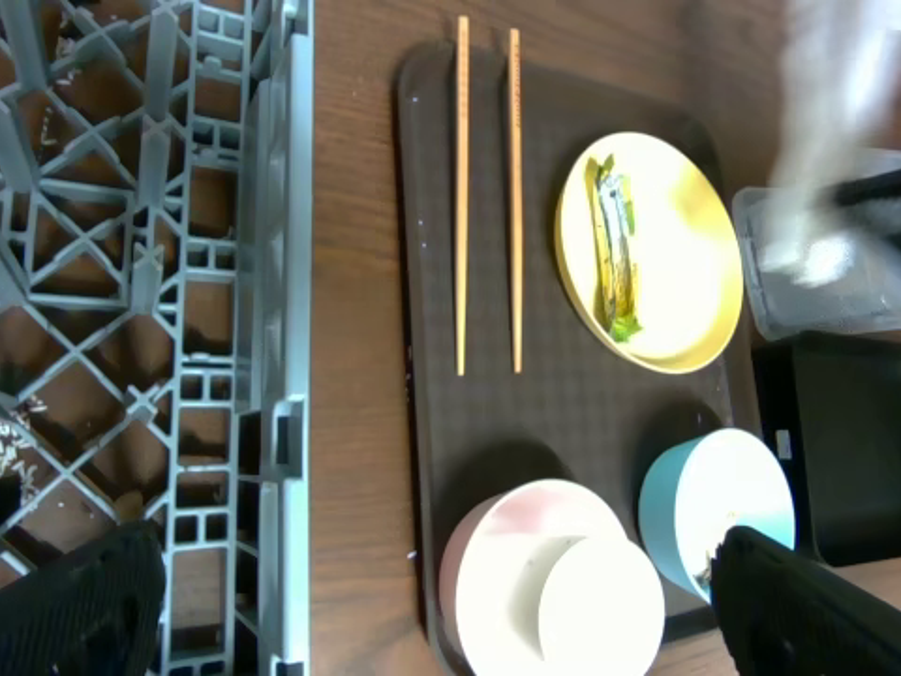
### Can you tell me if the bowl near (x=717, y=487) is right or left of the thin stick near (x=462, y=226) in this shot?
right

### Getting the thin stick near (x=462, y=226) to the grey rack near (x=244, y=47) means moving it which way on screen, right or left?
left

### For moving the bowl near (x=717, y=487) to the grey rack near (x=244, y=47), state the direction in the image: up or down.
up

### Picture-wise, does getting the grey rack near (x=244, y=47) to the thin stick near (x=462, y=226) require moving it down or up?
down

